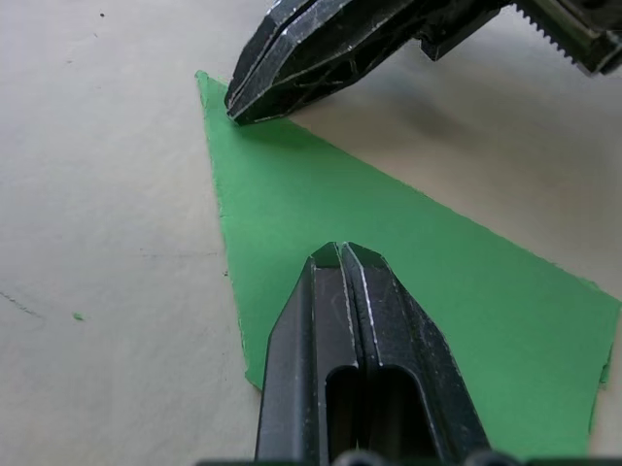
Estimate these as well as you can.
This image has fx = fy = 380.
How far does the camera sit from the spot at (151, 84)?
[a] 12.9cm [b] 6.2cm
a
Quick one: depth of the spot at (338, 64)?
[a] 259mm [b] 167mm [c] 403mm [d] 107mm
d
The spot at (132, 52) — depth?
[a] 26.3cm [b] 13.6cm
b
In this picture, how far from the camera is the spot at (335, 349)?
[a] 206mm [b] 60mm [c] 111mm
b
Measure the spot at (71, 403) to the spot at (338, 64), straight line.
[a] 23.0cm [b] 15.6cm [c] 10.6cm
c
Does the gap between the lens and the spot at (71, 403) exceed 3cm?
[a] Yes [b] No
a
